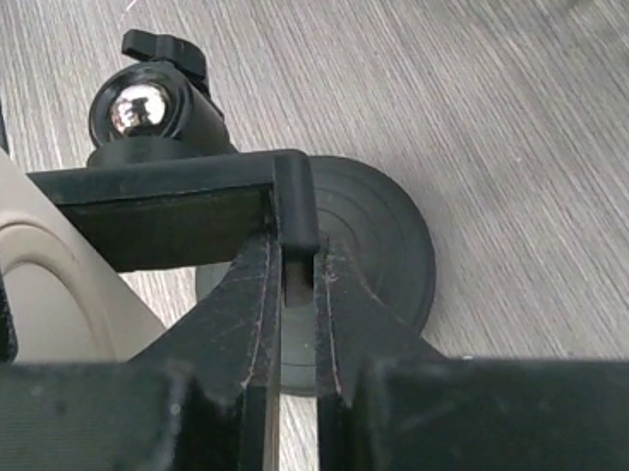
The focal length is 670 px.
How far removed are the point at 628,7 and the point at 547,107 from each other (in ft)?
0.222

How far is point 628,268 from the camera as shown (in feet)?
0.949

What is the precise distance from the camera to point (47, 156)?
0.374 metres

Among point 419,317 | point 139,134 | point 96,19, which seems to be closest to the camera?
point 139,134

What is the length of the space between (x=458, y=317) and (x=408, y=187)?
2.57 inches

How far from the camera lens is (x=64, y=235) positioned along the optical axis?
12.6cm

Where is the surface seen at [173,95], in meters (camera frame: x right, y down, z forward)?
(-0.034, -0.034, 0.158)

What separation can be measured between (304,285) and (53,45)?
326mm

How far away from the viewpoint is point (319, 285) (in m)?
0.113

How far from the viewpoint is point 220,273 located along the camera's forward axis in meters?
0.315

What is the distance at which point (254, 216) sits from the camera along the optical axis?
0.145 metres

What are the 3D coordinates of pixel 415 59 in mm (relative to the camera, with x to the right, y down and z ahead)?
(52, -91, 340)

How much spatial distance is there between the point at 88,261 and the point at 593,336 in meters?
0.224

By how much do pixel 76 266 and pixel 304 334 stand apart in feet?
0.585

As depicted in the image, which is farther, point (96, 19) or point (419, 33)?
point (96, 19)

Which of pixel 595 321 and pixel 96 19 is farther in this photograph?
pixel 96 19

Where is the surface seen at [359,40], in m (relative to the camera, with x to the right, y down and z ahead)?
(0.024, -0.104, 0.350)

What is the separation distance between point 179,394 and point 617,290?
282 millimetres

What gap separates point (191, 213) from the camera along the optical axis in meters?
0.140

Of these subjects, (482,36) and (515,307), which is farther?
(482,36)

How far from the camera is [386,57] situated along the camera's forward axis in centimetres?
34.4

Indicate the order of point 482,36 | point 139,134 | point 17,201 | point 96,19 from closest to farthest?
point 17,201
point 139,134
point 482,36
point 96,19

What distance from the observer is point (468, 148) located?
320 millimetres
